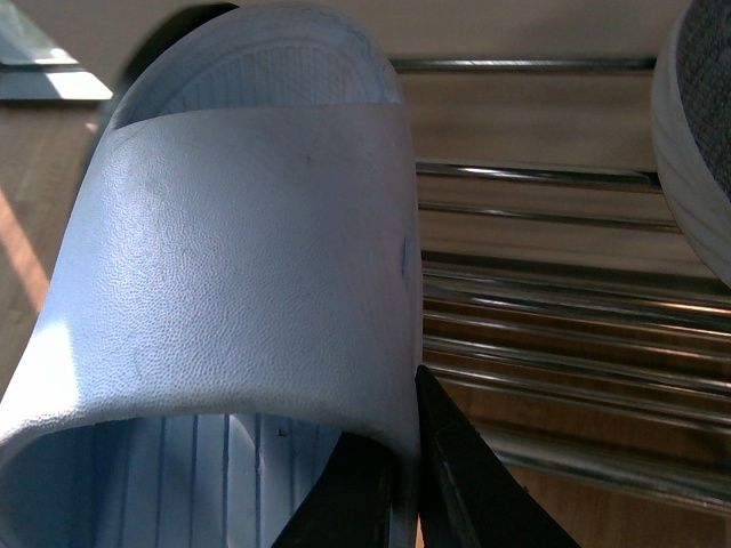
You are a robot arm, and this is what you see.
the point at column 508, row 478 depth (from camera): 6.6 cm.
the point at column 244, row 236 camera depth: 7.9 cm.
the point at column 431, row 434 camera depth: 7.3 cm.
range to the point at column 127, row 256: 8.0 cm.
3D dist the point at column 127, row 256 to the point at column 165, row 133: 2.9 cm.
the point at column 165, row 133 range from camera: 9.3 cm.
